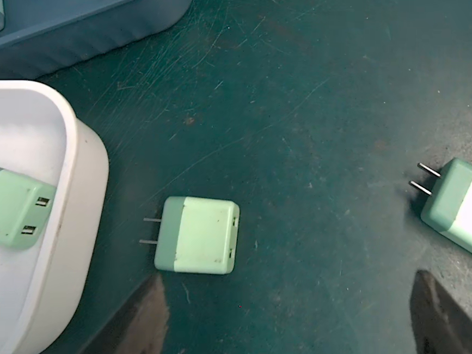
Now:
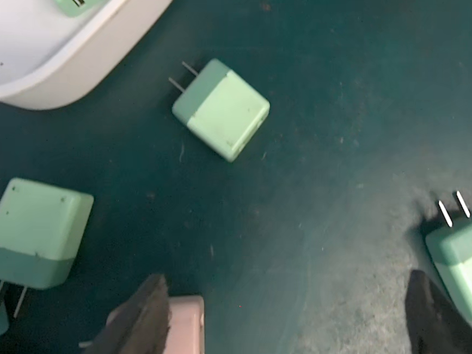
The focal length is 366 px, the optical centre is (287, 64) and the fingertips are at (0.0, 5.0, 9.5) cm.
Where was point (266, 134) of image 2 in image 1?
[248, 225]
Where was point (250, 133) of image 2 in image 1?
[232, 238]
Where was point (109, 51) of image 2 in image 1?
[77, 252]
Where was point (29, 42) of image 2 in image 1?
[6, 295]
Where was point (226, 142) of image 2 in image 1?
[214, 261]
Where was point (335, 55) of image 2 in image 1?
[265, 120]
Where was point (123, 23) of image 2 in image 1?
[75, 221]
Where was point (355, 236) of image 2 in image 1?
[366, 257]
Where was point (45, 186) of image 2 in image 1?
out of view
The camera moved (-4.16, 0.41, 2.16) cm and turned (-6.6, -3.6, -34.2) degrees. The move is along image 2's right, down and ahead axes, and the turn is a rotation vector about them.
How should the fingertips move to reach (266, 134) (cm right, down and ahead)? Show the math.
Match in image 1: (248, 225)
Lens distortion: small, but non-square pixels can throw off triangulation
Depth ≈ 23.3 cm
Right of the camera ≈ -1.4 cm
Down from the camera ≈ 4.2 cm
From the fingertips = (right, down, depth) − fingertips = (-1.4, 4.2, 23.3) − (0.0, 5.0, 9.5) = (-1.4, -0.8, 13.8) cm
Between the fingers? no
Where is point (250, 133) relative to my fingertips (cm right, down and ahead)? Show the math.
Match in image 1: (232, 238)
Lens distortion: small, but non-square pixels can throw off triangulation
Depth ≈ 21.5 cm
Right of the camera ≈ -2.2 cm
Down from the camera ≈ 3.8 cm
From the fingertips = (right, down, depth) − fingertips = (-2.2, 3.8, 21.5) − (0.0, 5.0, 9.5) = (-2.2, -1.2, 12.0) cm
Between the fingers? no
